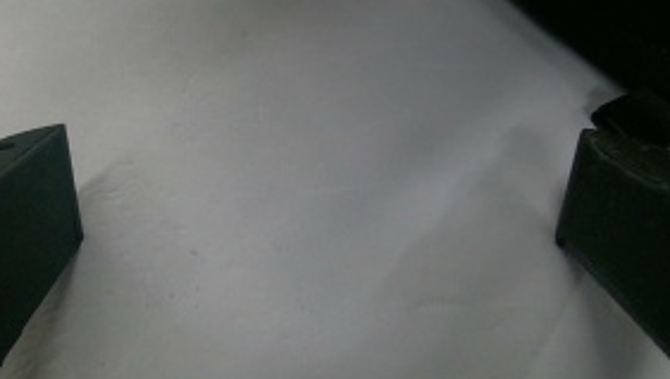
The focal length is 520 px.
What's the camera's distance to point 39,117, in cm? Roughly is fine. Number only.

10

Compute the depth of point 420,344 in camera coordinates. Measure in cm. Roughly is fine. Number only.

9

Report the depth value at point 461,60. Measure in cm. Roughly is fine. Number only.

12

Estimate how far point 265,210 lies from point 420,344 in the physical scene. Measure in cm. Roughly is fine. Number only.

4

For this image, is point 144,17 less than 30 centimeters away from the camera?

yes

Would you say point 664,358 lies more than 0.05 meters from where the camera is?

yes

